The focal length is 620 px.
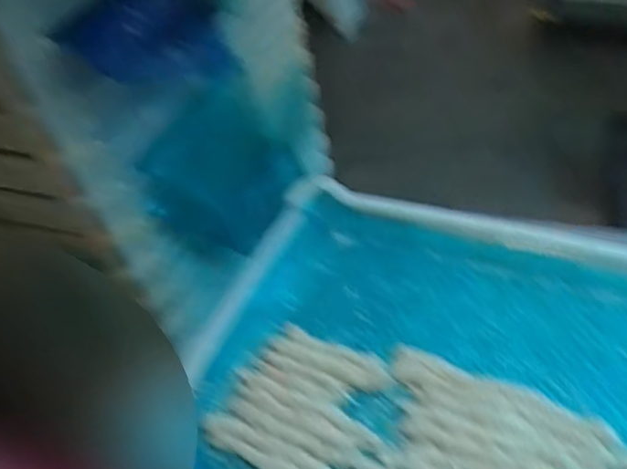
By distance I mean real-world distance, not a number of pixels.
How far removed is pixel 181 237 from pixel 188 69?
0.718 ft

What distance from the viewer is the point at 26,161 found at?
79.1 centimetres

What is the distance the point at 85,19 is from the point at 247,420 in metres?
0.450

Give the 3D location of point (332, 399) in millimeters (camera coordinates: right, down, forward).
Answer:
(19, 161, 593)

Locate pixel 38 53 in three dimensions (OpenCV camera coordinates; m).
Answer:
(-0.272, -0.180, 0.711)

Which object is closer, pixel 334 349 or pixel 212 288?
pixel 334 349

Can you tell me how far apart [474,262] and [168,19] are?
454 mm

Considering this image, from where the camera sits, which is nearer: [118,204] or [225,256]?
[118,204]

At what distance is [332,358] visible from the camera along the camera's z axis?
2.035ft

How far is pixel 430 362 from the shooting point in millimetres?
592

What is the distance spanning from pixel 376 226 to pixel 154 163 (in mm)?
290

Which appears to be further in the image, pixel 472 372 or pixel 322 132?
pixel 322 132

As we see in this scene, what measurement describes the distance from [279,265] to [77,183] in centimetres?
26.1

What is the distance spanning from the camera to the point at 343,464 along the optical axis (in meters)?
0.548

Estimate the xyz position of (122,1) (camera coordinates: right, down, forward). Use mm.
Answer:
(-193, -241, 727)

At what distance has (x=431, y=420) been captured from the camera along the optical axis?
1.800 feet

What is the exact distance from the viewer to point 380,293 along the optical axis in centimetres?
68.8

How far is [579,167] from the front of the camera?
2000 mm

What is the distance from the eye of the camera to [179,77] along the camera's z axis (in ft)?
2.782

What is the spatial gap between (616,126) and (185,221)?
5.545ft

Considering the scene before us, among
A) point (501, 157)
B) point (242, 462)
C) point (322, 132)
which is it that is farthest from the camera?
point (501, 157)

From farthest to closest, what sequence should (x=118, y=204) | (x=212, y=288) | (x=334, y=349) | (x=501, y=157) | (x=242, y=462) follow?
(x=501, y=157) → (x=212, y=288) → (x=118, y=204) → (x=334, y=349) → (x=242, y=462)

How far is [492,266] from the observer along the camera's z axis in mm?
686
